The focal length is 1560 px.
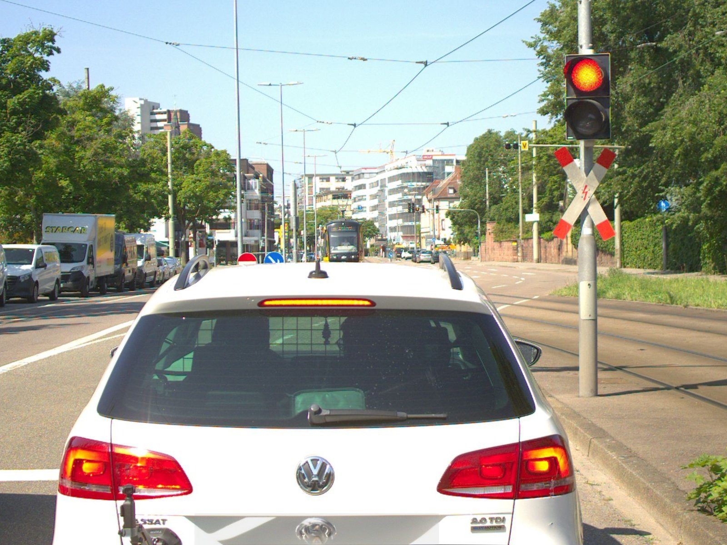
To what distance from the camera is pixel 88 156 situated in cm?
6602

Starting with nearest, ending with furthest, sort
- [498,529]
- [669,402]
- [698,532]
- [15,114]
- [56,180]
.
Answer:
1. [498,529]
2. [698,532]
3. [669,402]
4. [15,114]
5. [56,180]

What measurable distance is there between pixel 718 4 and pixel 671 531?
163 ft

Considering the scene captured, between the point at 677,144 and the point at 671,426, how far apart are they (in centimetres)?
4505

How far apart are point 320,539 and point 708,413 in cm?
859

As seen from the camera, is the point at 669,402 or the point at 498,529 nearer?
the point at 498,529

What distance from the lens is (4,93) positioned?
54723 mm

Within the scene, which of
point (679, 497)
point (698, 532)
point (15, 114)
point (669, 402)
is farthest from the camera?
point (15, 114)

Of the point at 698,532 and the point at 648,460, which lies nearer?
the point at 698,532

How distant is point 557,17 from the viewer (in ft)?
195

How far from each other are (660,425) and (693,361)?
6.42 metres

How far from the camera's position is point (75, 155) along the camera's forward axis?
210ft

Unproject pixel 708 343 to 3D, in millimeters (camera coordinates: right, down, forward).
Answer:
(4662, 958, 21083)

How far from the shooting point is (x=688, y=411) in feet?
41.6

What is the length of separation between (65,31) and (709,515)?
50.2 meters

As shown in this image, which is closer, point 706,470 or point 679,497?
point 679,497

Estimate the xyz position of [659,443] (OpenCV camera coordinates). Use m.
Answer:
(2.02, 1.16, 10.66)

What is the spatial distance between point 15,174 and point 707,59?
24.9 metres

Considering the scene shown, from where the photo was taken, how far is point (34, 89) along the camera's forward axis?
55920mm

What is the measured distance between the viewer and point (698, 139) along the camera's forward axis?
2076 inches

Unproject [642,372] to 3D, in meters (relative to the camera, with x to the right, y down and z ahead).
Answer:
(3.03, 1.07, 16.88)

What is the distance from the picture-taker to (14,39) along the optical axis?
56.4 m

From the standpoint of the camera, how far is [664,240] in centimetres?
7248
